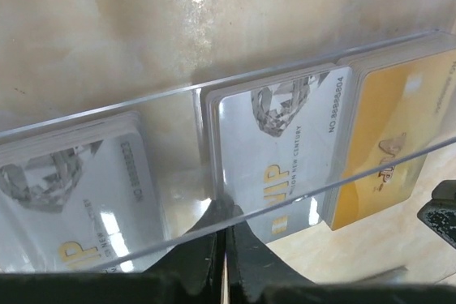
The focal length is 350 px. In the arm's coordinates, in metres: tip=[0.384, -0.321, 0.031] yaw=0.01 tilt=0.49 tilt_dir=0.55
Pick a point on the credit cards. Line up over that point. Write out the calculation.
Credit cards: pixel (280, 148)
Spot straight below the gripper: (212, 197)
Error right in the picture ≈ 0.022 m
Error up in the picture ≈ 0.029 m
Picture right, in the arm's axes = (cos(yaw), sin(yaw)) = (cos(0.01), sin(0.01)) = (1.000, 0.010)
Picture up, in the arm's axes = (-sin(yaw), cos(yaw)) = (-0.010, 1.000)
Move = error right × picture right + error up × picture up = 0.022 × (1.000, 0.010) + 0.029 × (-0.010, 1.000) = (0.022, 0.029) m
Target = tip + move = (0.384, -0.321) + (0.022, 0.029) = (0.406, -0.292) m
Length of the move = √(0.022² + 0.029²) = 0.036 m
Lined up already (within 0.02 m)? 0.036 ≥ 0.02, so no
